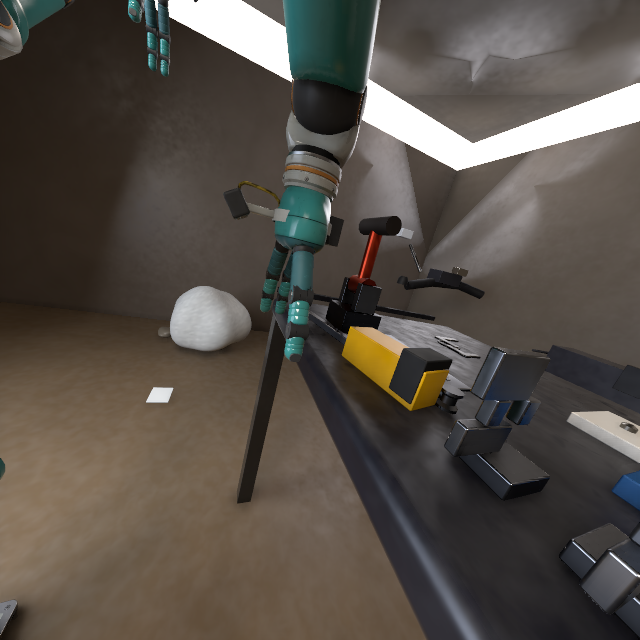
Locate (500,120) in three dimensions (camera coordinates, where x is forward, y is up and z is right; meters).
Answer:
(2.194, 1.844, 1.669)

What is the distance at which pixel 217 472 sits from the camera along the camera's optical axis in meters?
0.98

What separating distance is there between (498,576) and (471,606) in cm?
2.9

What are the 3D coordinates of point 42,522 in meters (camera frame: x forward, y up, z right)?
(0.704, -0.601, -0.824)

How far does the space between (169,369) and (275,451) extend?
3.016 ft

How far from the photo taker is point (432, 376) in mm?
274

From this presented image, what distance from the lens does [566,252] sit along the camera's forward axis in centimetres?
171.5

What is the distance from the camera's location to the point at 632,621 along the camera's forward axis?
12.6 centimetres

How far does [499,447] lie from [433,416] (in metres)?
0.07

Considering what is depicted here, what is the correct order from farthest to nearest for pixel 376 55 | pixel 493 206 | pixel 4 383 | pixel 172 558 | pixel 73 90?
pixel 493 206 > pixel 376 55 > pixel 73 90 > pixel 4 383 > pixel 172 558

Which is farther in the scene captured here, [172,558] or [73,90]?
[73,90]

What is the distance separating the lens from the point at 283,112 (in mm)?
1995

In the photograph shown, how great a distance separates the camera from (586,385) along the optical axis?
116.8 cm

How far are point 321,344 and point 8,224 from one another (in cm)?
267.8

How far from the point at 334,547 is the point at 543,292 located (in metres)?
2.17

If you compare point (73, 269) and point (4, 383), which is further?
point (73, 269)

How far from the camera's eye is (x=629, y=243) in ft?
4.75

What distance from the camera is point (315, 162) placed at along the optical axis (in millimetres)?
224

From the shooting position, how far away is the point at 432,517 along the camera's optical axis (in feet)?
0.52

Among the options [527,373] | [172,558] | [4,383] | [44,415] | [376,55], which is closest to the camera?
[527,373]

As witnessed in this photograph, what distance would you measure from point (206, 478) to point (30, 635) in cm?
46.5

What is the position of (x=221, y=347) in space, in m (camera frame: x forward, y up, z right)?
(1.802, -0.209, -0.748)

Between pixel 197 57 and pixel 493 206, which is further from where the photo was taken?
pixel 493 206
